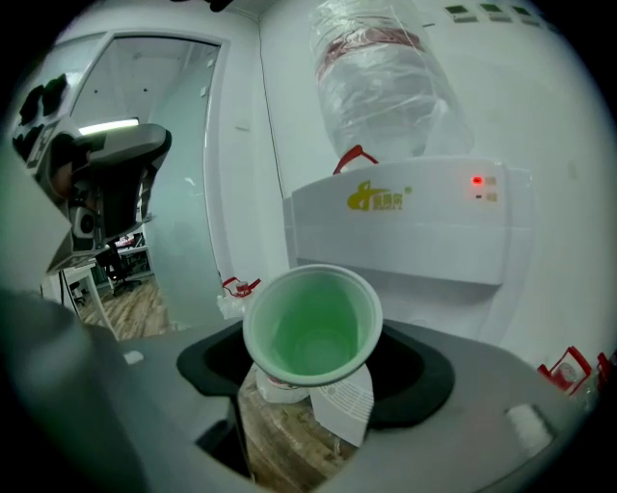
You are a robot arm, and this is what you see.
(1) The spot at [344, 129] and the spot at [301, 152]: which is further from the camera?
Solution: The spot at [301, 152] sits farther back.
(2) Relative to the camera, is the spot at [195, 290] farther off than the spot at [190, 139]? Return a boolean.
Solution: True
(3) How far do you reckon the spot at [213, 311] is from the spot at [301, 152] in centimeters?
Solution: Roughly 108.5 centimetres.
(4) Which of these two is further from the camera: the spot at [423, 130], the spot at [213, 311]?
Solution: It would be the spot at [213, 311].
